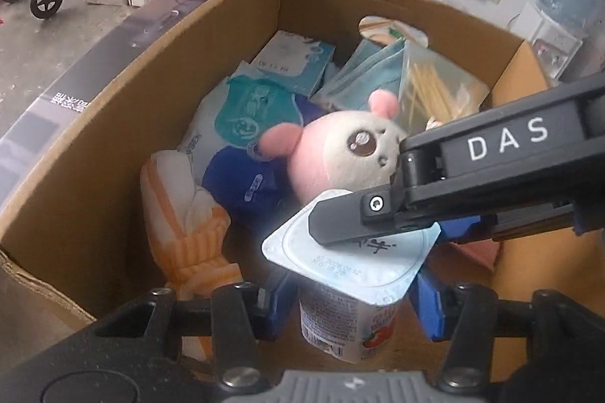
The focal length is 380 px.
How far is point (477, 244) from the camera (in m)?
0.271
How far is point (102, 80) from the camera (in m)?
0.374
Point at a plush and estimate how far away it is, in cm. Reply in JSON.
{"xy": [350, 149], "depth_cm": 22.6}
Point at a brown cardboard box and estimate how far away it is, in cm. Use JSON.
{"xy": [69, 235], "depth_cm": 13.9}
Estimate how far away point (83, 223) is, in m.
0.150
